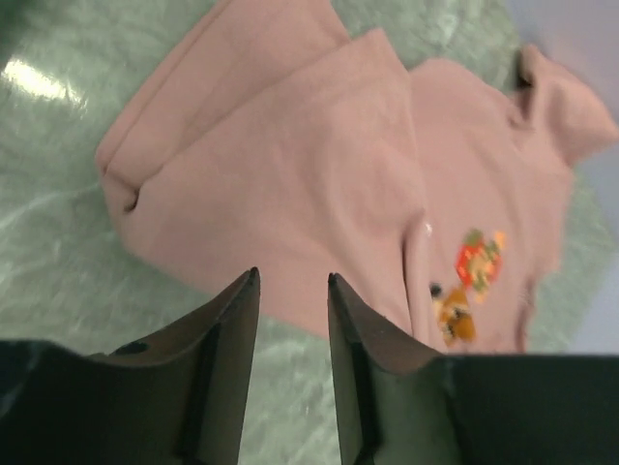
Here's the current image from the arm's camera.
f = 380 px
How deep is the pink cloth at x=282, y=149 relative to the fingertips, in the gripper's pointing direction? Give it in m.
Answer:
The pink cloth at x=282, y=149 is 0.145 metres ahead.
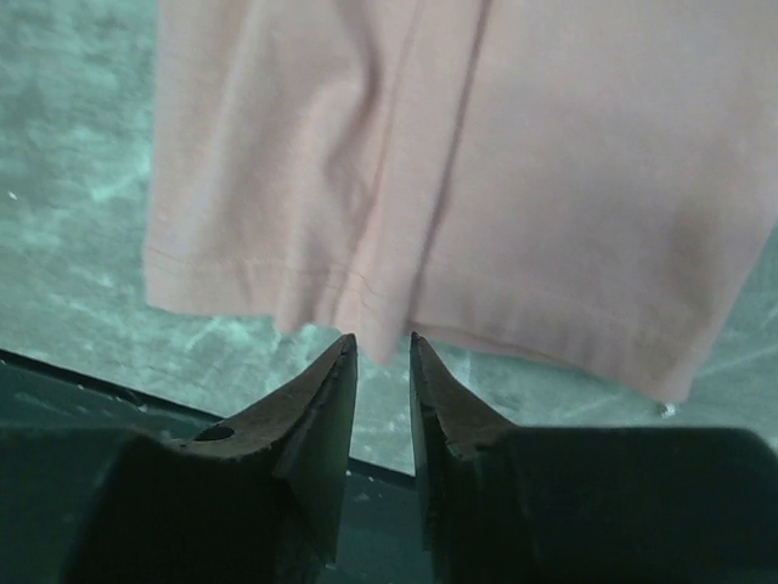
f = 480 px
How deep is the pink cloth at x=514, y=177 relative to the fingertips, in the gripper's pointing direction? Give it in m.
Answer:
The pink cloth at x=514, y=177 is 0.059 metres ahead.
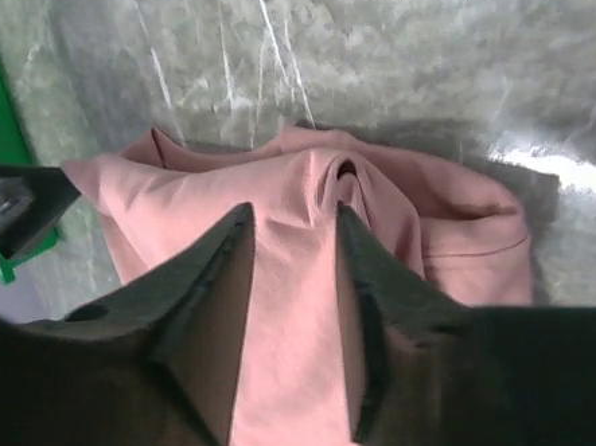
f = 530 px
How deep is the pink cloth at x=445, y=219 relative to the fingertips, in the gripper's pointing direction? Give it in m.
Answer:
The pink cloth at x=445, y=219 is 0.013 metres ahead.
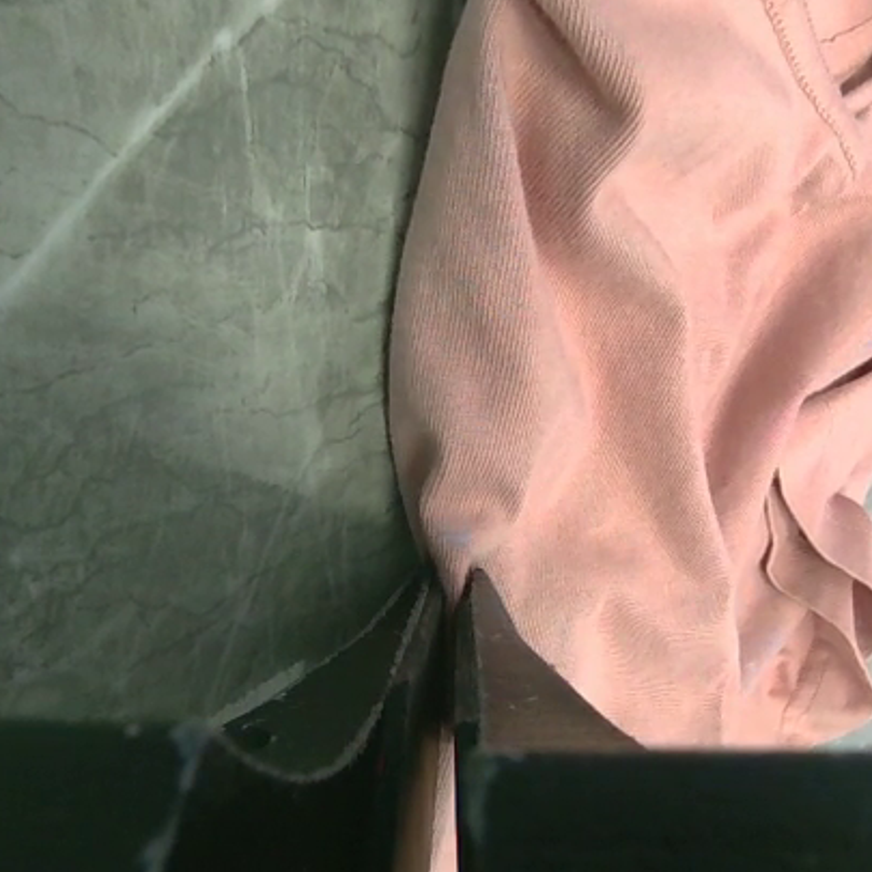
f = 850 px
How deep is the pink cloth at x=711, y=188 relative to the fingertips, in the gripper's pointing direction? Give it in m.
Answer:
The pink cloth at x=711, y=188 is 0.054 metres ahead.
